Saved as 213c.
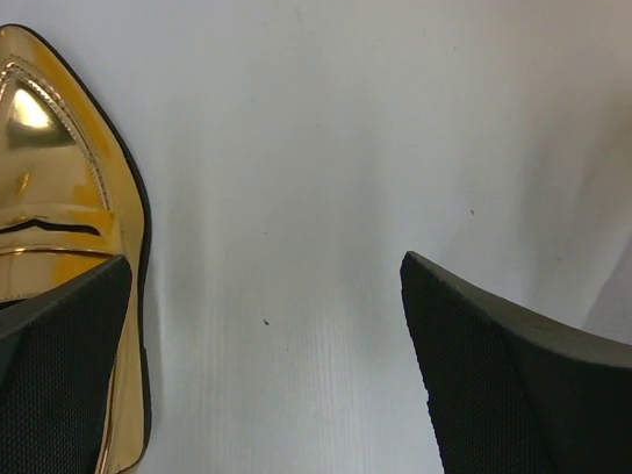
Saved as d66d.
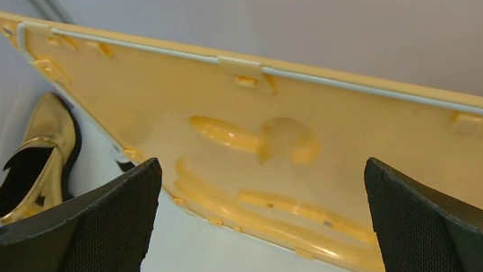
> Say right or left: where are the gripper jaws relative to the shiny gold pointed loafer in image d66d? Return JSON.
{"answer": "right"}
